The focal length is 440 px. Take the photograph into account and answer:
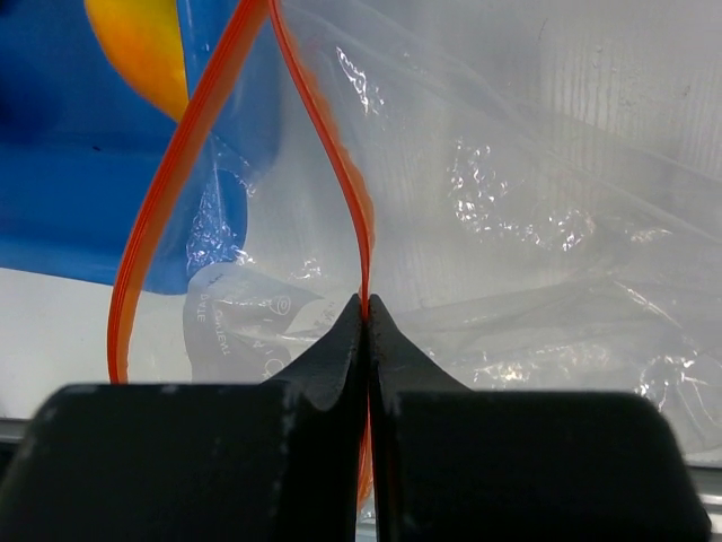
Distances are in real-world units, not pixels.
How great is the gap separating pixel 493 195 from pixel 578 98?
0.242 feet

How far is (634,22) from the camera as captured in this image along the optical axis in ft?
0.783

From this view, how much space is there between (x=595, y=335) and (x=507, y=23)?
0.664 feet

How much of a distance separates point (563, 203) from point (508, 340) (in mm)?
97

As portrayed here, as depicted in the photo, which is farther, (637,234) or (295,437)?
(637,234)

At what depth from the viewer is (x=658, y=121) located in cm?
25.2

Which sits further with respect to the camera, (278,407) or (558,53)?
(558,53)

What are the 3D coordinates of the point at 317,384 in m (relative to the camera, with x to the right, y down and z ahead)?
(-0.009, 0.022, 0.085)

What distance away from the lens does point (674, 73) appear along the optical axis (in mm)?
243

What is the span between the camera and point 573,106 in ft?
0.853

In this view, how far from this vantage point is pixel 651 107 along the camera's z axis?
251 mm

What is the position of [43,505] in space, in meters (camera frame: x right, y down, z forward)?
(-0.020, 0.015, 0.027)

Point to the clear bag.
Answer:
(542,215)

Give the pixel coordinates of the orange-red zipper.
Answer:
(151, 217)

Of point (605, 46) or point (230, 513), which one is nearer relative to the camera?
point (230, 513)

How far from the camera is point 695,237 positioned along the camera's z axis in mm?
264

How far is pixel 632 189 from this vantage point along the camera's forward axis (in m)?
0.265

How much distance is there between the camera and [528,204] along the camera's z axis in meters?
0.278

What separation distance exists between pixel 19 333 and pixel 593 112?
1.782 ft
